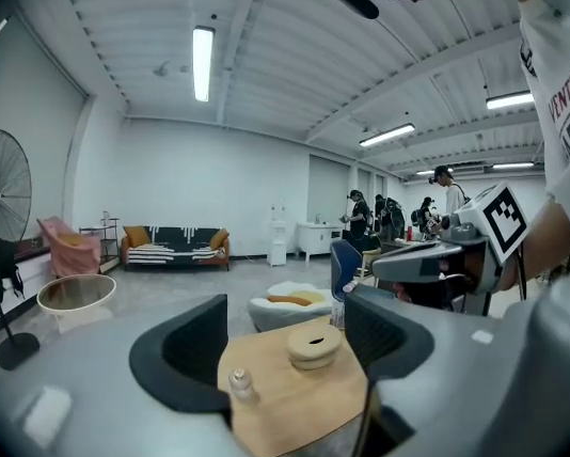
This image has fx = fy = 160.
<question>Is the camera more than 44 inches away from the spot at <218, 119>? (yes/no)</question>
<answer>yes</answer>
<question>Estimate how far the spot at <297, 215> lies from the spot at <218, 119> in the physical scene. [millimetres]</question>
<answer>around 2688 millimetres</answer>
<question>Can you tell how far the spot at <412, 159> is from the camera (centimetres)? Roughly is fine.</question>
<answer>around 400 centimetres</answer>
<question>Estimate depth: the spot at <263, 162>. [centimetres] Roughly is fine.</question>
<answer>around 340 centimetres</answer>
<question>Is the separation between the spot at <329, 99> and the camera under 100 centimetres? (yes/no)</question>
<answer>no</answer>
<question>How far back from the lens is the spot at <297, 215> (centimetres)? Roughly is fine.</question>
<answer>around 388 centimetres</answer>
